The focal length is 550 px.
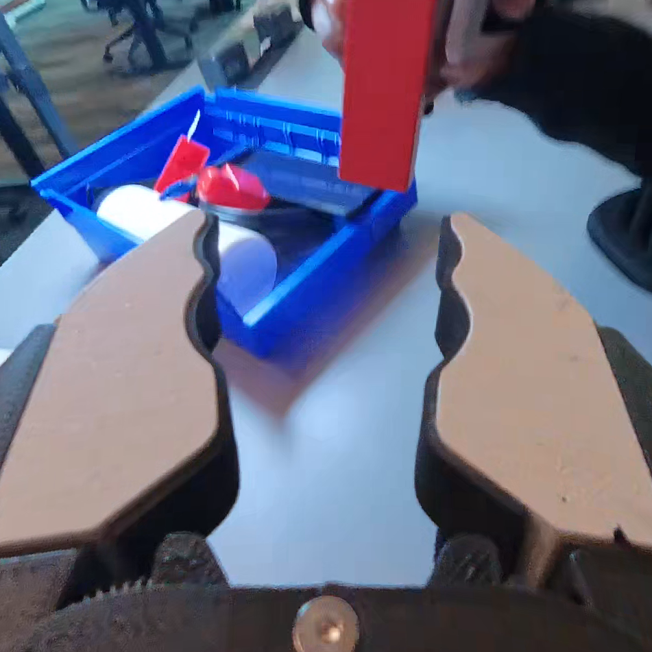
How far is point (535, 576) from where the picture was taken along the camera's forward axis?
69mm

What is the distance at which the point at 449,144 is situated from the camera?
0.586 meters

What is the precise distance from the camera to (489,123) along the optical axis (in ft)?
1.942

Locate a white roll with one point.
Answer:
[164, 216]

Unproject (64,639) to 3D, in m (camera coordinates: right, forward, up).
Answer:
(-0.023, 0.054, -0.027)

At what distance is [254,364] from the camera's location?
432 millimetres

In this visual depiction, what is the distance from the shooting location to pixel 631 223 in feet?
1.367

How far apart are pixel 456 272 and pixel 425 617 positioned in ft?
0.205

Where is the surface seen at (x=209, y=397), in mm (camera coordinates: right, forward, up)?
(-16, 80, -9)

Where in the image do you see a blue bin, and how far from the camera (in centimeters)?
(313, 280), 41.9 centimeters

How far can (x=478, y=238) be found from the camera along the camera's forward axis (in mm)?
112

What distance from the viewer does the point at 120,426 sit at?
3.00 inches

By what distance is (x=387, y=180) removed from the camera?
209 mm
